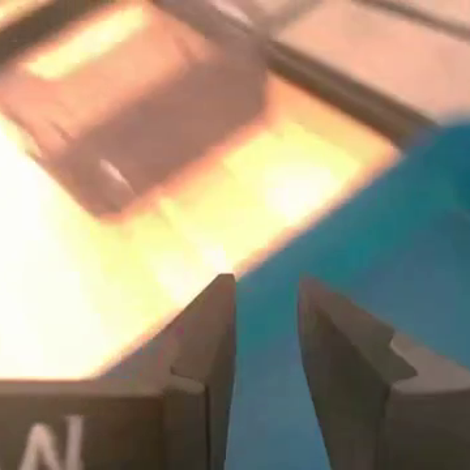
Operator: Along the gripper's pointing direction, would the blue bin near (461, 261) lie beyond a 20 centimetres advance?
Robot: No.
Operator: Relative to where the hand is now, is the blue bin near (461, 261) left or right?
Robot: Right.
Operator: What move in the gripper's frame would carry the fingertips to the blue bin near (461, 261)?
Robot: Right 12.9 centimetres; down 4.9 centimetres; forward 13.3 centimetres.
